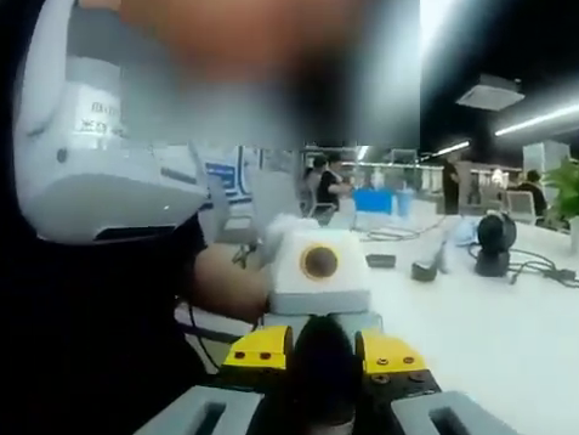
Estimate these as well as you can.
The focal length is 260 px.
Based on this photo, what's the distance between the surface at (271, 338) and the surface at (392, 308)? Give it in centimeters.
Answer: My estimate is 31.0cm.
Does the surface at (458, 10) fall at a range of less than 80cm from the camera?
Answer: no
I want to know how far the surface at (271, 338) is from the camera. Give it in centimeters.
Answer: 9.5cm.
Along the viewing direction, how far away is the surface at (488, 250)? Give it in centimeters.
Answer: Somewhere near 42.3cm.
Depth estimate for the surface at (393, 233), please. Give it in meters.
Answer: It's roughly 0.909m from the lens.
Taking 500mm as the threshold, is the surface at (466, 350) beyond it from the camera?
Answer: no
